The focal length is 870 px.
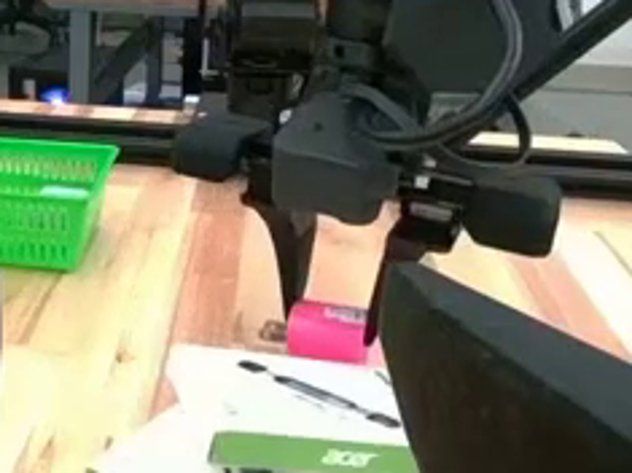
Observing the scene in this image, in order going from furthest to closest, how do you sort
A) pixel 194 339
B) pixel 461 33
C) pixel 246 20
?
pixel 246 20 > pixel 194 339 > pixel 461 33

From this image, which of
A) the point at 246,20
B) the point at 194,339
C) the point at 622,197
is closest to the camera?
the point at 194,339

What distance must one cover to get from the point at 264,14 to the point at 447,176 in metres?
0.302

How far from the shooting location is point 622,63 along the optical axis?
13.588 feet

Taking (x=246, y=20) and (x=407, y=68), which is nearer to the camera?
(x=407, y=68)

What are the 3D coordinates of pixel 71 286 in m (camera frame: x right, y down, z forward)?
(-0.153, 0.032, 0.536)

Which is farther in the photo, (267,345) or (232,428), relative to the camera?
(267,345)

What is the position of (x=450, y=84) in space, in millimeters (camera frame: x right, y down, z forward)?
(50, -59, 352)

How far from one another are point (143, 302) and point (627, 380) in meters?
0.467

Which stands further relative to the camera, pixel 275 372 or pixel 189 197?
pixel 189 197

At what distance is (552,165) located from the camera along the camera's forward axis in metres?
0.820

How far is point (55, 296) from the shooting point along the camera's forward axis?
52.2 cm

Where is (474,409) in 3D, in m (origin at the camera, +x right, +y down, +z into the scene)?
(0.015, 0.016, 0.091)

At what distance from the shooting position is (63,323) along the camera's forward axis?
49.2 cm

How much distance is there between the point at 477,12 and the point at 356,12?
0.200ft

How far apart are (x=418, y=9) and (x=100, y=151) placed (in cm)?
34.4

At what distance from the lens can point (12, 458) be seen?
38.0 centimetres

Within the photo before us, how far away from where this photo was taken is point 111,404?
428mm

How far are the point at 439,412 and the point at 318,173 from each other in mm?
282

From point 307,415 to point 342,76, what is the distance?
0.495 feet

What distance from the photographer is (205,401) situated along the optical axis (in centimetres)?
38.0

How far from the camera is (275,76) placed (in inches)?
28.87

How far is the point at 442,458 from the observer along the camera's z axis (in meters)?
0.098
